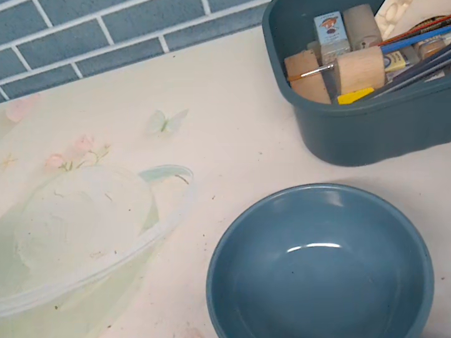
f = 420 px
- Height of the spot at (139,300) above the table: 0.0 inches.
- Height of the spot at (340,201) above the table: 1.3 inches.
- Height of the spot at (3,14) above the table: 3.2 inches.
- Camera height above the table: 9.9 inches.
